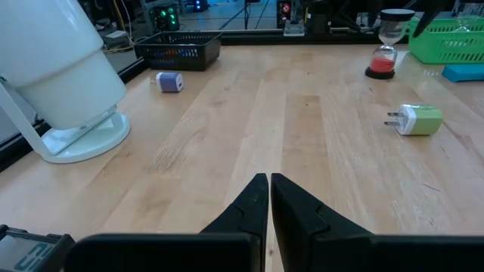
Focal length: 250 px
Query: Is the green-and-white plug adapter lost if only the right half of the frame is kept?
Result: no
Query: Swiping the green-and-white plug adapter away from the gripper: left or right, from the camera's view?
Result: right
